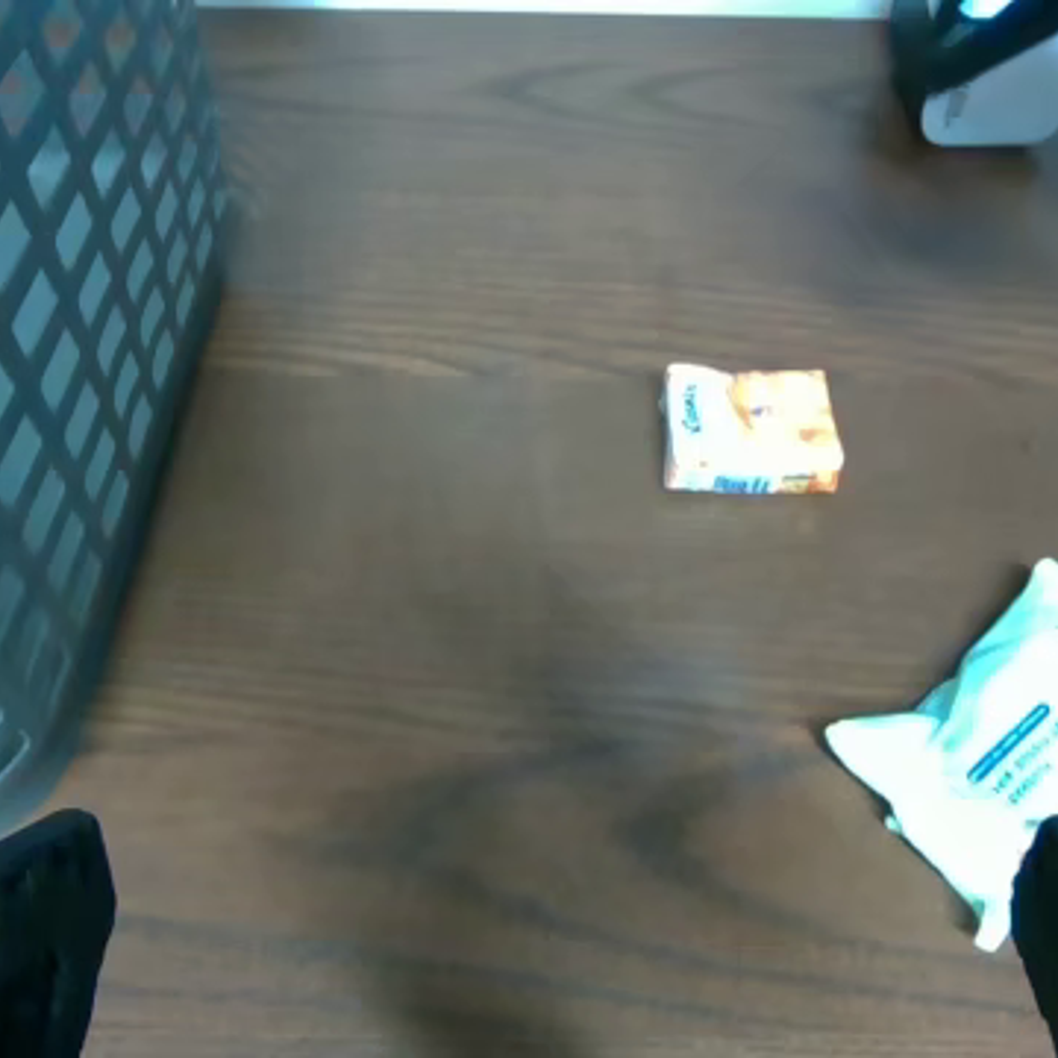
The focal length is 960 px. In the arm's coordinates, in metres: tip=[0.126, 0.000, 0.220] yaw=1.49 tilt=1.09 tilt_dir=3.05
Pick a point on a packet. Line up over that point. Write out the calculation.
Packet: at (1056, 730)
Going straight down, the gripper lands: below the picture
Gap right in the picture ≈ 0.177 m
Gap up in the picture ≈ 0.110 m
Picture right, in the arm's axes = (cos(yaw), sin(yaw)) = (cos(1.49), sin(1.49)) = (0.081, 0.997)
Picture up, in the arm's axes = (-sin(yaw), cos(yaw)) = (-0.997, 0.081)
Move = gap right * picture right + gap up * picture up = 0.177 * (0.081, 0.997) + 0.110 * (-0.997, 0.081) = (-0.095, 0.185) m
Target = tip + move = (0.126, 0.000) + (-0.095, 0.185) = (0.031, 0.185) m
Distance to move = sqrt((-0.095)^2 + 0.185^2) = 0.208 m
Lined up before moving (within 0.02 m)? 0.208 >= 0.02, so no
